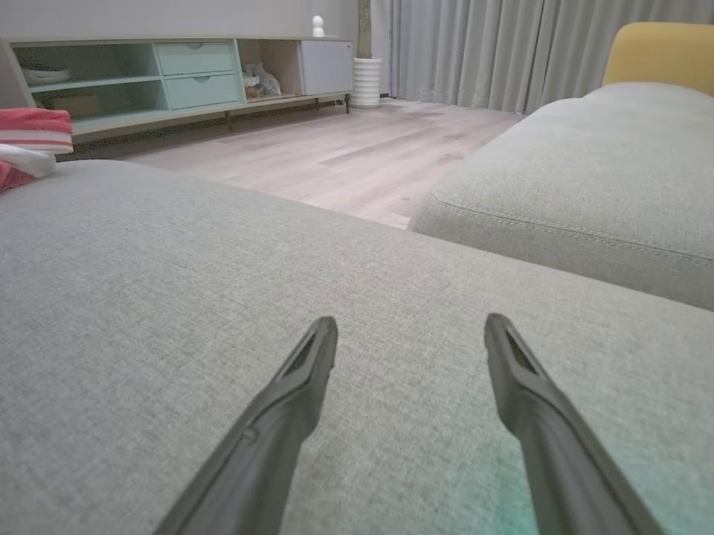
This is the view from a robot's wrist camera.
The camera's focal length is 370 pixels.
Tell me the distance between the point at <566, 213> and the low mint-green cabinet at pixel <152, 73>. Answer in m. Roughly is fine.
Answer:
2.2 m
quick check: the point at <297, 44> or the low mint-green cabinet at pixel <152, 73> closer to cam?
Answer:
The low mint-green cabinet at pixel <152, 73>
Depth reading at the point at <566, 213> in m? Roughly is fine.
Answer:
0.4 m
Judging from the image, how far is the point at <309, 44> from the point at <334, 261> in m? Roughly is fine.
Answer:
2.7 m
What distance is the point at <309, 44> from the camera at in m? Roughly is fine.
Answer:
2.5 m
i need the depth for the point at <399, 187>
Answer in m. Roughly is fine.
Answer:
1.5 m
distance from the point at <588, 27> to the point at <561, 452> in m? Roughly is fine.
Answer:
3.7 m
